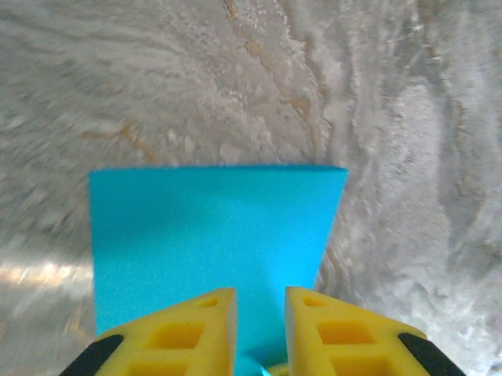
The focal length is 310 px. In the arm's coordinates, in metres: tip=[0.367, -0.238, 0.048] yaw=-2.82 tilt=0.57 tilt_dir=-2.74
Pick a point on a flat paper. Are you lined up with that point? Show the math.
Flat paper: at (212, 235)
Where the gripper would land: (213, 251)
Error right in the picture ~ -0.001 m
Error up in the picture ~ 0.008 m
Picture right, in the arm's axes = (cos(yaw), sin(yaw)) = (cos(-2.82), sin(-2.82)) = (-0.949, -0.316)
Picture up, in the arm's axes = (-sin(yaw), cos(yaw)) = (0.316, -0.949)
Move = error right * picture right + error up * picture up = -0.001 * (-0.949, -0.316) + 0.008 * (0.316, -0.949) = (0.003, -0.007) m
New position = tip + move = (0.367, -0.238) + (0.003, -0.007) = (0.370, -0.245) m
Distance to move = sqrt(0.003**2 + (-0.007)**2) = 0.008 m
Lined up (within 0.02 m)? 0.008 < 0.02, so yes
